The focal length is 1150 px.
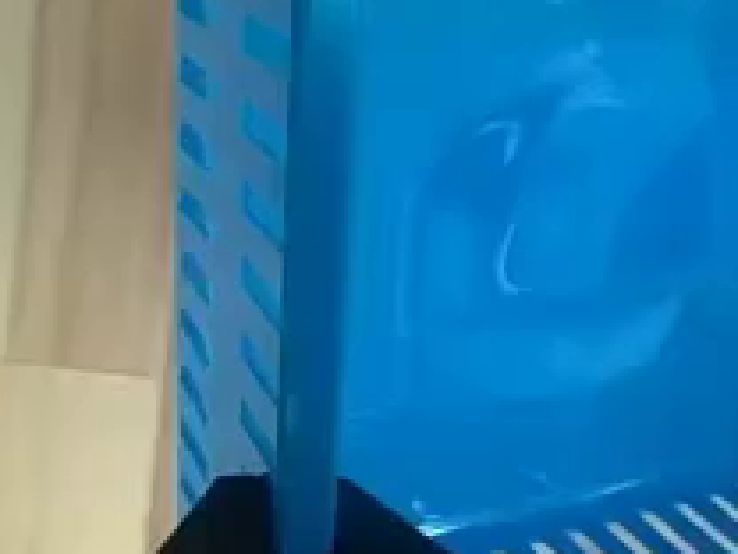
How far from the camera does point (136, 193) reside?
189mm

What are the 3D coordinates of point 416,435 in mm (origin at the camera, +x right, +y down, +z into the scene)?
(7, 27, 199)

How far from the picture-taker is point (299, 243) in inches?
3.37

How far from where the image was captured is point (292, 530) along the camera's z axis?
0.296 feet

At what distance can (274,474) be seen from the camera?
9.1cm

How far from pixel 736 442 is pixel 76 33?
5.49 inches

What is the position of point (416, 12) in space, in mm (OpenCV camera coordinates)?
(6, -39, 177)

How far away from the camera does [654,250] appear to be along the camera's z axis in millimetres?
207

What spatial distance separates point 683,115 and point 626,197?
1.6cm

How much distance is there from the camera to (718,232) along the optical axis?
211mm

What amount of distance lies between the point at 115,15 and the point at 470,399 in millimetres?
86

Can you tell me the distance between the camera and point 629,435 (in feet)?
0.710

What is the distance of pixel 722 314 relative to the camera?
8.53 inches

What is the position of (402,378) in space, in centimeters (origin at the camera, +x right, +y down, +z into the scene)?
(0.5, 1.7, 19.4)

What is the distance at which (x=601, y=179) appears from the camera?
7.79 inches
